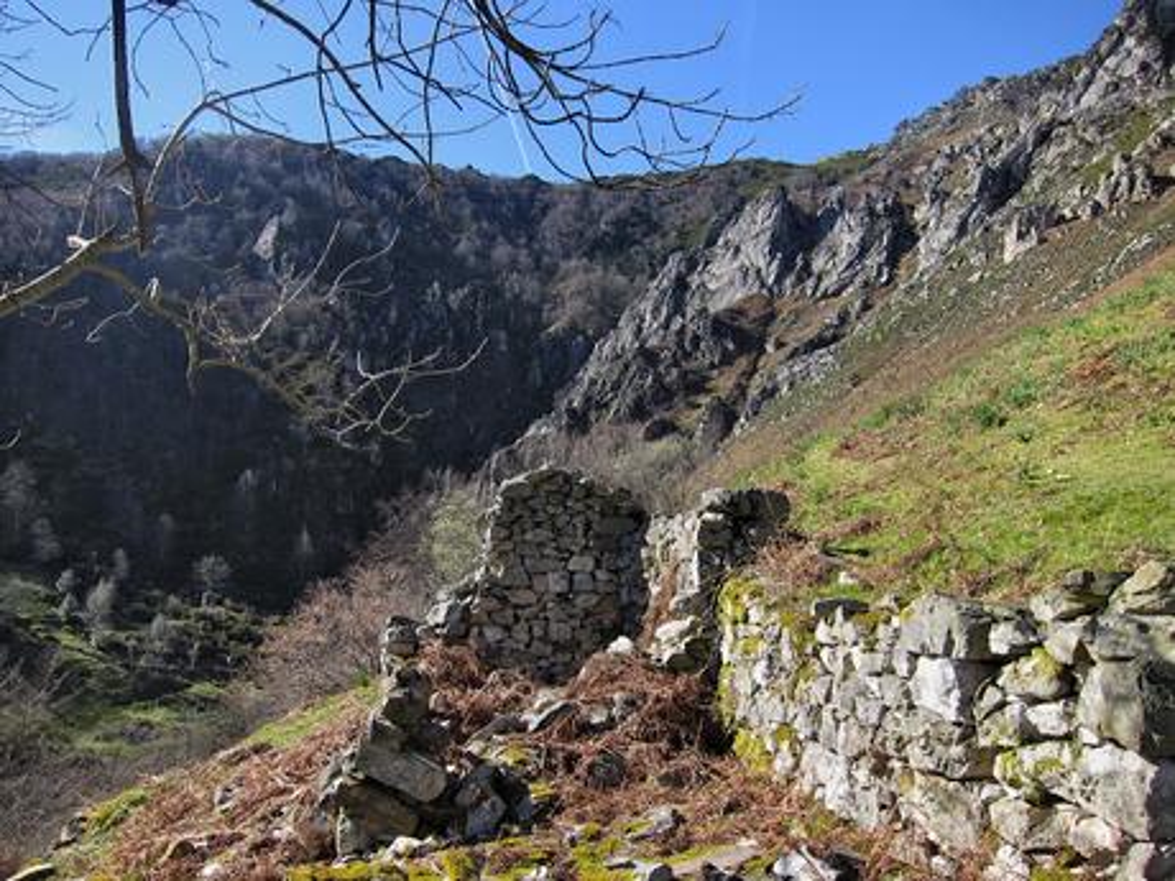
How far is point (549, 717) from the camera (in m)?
7.750
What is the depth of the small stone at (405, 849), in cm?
603.5
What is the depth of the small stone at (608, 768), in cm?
677.5
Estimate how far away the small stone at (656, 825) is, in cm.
575.0
